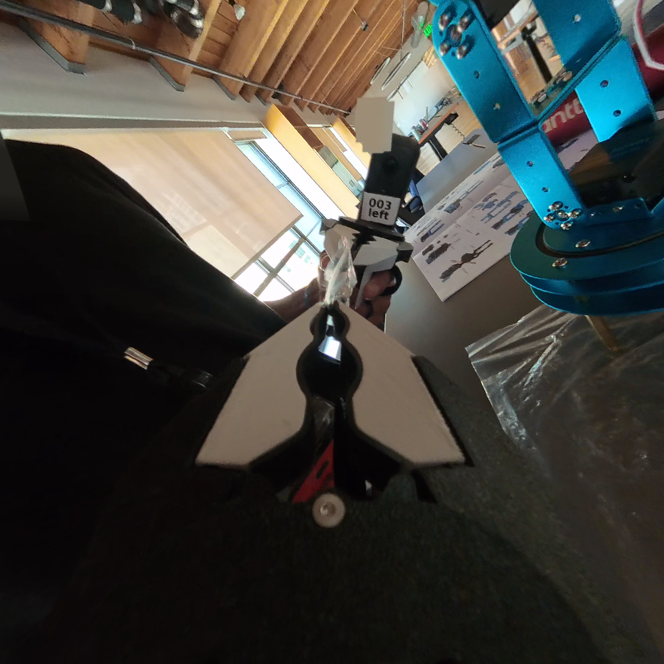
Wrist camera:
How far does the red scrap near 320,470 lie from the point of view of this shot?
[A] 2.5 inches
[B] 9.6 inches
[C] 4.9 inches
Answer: B
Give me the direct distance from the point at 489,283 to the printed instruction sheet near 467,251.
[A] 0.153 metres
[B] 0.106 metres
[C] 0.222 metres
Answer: B
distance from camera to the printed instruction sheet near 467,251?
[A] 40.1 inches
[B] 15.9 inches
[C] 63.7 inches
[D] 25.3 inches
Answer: B
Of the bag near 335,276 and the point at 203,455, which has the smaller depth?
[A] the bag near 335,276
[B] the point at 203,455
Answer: B
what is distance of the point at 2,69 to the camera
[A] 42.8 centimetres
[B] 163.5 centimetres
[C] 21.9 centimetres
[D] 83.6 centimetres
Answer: B
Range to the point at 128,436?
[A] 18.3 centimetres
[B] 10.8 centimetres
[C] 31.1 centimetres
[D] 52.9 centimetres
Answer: A
